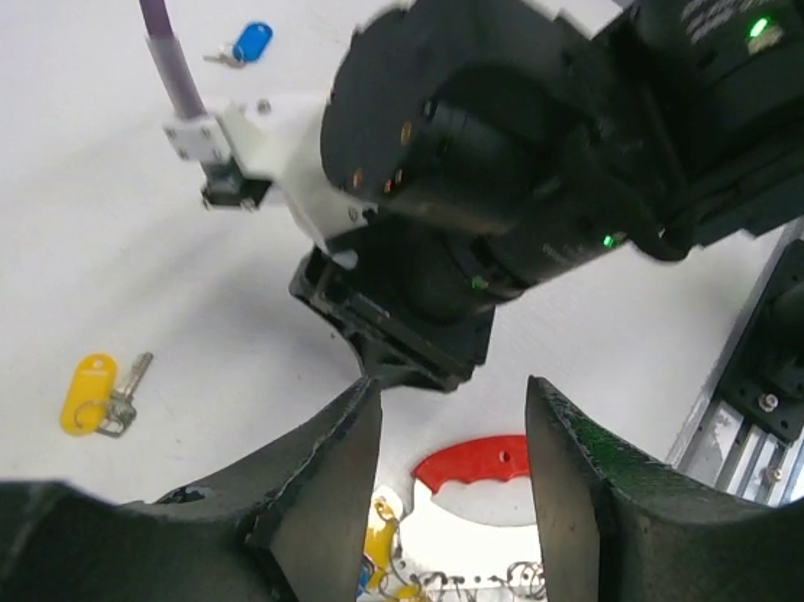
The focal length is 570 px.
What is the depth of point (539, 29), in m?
0.159
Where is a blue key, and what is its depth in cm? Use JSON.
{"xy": [257, 34], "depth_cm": 46.6}
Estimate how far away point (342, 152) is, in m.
0.167
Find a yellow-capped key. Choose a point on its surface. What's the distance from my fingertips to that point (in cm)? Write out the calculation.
Where the fingertips would meet: pixel (455, 387), depth ≈ 14.9 cm
Yellow-capped key: pixel (96, 374), depth ≈ 33.0 cm
Forward = object depth − fingertip depth = 33.0 − 14.9 = 18.1 cm
Right of the fingertips ≈ -21.1 cm
Down from the fingertips ≈ 1.5 cm
Straight-line distance = √(forward² + right² + down²) = √(18.1² + (-21.1)² + 1.5²) = 27.8 cm
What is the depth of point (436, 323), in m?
0.264
